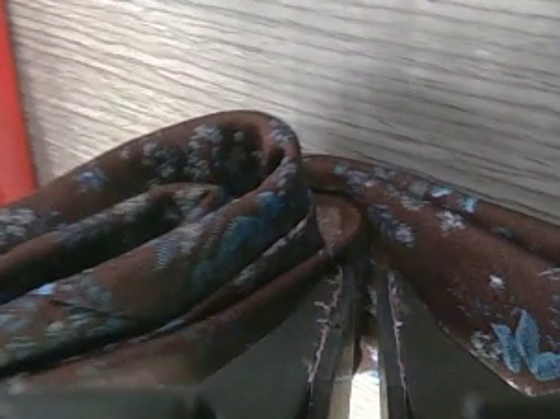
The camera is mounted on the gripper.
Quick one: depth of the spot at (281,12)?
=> 157 millimeters
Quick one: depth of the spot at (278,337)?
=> 105 millimeters
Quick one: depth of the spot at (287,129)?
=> 137 millimeters
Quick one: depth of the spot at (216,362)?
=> 116 millimeters
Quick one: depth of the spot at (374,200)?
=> 142 millimeters
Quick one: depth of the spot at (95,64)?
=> 222 millimeters
